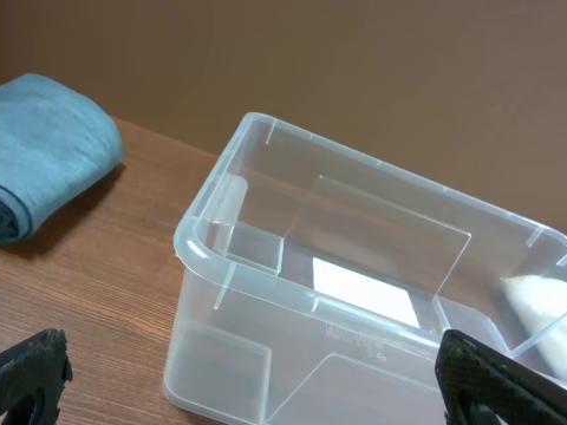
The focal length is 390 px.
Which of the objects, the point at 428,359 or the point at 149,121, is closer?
the point at 428,359

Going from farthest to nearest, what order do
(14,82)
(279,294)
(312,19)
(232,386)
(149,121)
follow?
(149,121) > (312,19) > (14,82) > (232,386) > (279,294)

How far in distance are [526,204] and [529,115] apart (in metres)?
0.149

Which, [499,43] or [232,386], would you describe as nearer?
[232,386]

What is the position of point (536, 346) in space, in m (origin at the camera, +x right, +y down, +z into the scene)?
(0.255, 0.136, 0.402)

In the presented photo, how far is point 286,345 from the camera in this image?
0.684ft

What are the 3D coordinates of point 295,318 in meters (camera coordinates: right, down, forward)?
(0.006, 0.054, 0.198)

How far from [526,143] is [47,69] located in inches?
28.51

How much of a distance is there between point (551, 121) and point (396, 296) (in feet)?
1.152

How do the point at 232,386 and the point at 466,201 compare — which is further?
the point at 466,201

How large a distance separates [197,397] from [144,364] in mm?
49

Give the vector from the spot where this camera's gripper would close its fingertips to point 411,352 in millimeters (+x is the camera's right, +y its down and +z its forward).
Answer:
(71, 36, 101)

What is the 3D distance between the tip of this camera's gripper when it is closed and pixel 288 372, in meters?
0.138

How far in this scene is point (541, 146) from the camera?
58.4 centimetres

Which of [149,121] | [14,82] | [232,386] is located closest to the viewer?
[232,386]

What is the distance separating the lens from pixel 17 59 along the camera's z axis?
55.2 centimetres

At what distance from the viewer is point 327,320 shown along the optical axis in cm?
18.7

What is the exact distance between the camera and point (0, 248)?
296mm

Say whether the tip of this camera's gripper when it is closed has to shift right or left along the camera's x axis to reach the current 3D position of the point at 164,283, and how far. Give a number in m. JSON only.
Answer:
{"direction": "left", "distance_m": 0.098}

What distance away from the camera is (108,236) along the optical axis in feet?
1.170

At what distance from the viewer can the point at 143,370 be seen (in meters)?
0.258

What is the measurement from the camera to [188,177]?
1.676 feet

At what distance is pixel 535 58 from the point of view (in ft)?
1.714

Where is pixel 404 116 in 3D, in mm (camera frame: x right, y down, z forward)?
(174, -140, 570)

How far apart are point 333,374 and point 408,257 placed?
0.287 meters

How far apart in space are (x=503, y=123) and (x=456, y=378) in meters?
0.576

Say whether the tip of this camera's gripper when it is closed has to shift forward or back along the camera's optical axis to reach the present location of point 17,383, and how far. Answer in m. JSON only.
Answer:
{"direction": "back", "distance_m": 0.023}
